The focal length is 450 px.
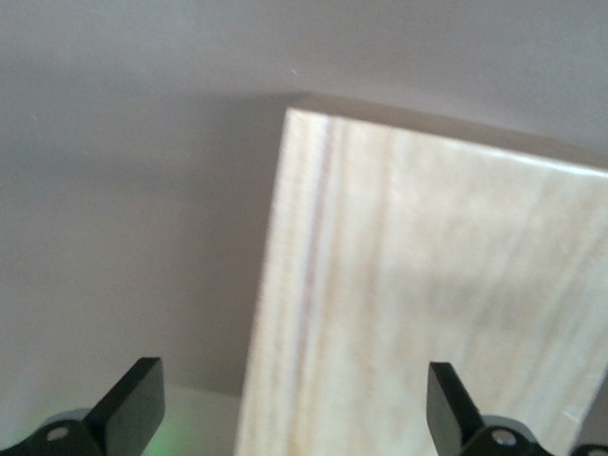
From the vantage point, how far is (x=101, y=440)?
11.6 cm

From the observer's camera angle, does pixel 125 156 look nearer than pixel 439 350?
No

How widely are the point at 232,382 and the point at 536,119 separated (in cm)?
49.6

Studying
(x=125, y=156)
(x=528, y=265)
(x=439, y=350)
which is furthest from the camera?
(x=125, y=156)

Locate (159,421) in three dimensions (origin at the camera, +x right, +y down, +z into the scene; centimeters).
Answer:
(-4.8, 6.4, 15.2)

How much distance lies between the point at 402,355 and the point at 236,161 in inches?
11.41

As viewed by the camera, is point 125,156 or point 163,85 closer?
point 163,85

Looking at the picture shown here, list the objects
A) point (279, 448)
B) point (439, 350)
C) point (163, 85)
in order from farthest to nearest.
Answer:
1. point (163, 85)
2. point (279, 448)
3. point (439, 350)

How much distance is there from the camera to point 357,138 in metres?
0.282

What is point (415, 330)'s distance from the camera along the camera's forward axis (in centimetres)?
32.4

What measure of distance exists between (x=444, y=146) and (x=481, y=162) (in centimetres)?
2.6

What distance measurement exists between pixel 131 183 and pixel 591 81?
0.518 meters

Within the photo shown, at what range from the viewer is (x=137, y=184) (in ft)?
1.751

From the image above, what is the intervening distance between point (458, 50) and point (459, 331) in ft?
0.961

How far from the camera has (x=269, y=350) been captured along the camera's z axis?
340 millimetres

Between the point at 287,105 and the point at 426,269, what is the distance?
26.2 cm

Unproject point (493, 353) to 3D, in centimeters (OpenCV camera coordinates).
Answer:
(14.0, 9.2, 32.5)

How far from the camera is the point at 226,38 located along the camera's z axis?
47.0 cm

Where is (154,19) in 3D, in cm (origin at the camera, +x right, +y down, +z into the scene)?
(-15.7, -22.0, 47.1)

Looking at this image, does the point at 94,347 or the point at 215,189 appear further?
the point at 94,347

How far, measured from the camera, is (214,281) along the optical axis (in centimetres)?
56.5

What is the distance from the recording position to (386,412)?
1.150 feet

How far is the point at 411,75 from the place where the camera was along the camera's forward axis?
1.520 feet
